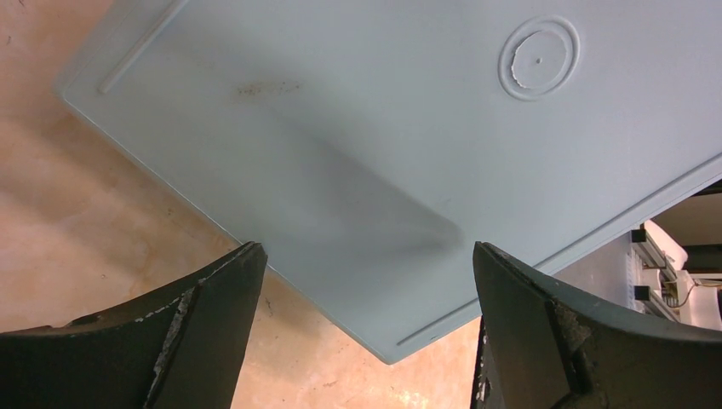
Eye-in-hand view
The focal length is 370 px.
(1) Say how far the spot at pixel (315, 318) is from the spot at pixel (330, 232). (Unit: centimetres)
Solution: 12.0 centimetres.
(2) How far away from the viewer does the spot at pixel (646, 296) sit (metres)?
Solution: 0.718 metres.
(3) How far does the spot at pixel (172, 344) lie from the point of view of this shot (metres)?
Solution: 0.081 metres.
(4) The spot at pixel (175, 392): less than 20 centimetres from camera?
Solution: Yes.
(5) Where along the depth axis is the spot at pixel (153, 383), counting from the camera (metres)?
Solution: 0.074 metres.
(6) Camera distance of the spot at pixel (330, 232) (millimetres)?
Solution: 144 millimetres.
